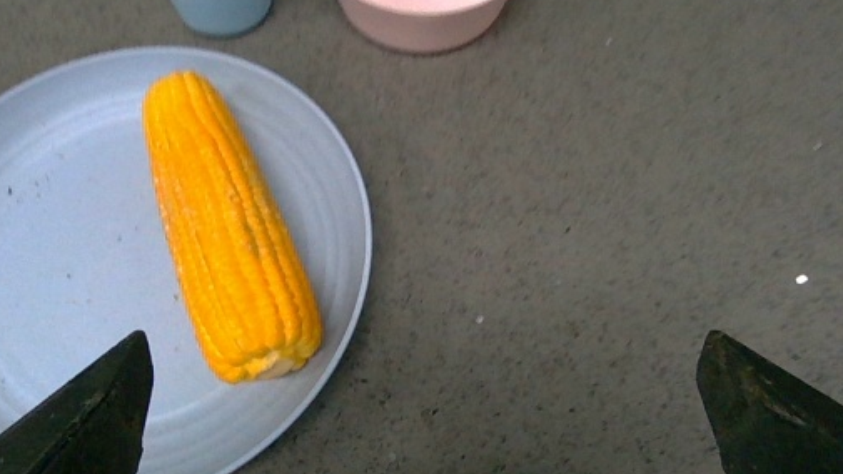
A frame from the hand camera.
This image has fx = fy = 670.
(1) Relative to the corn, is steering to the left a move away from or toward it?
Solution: toward
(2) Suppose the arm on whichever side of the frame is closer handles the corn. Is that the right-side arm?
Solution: no
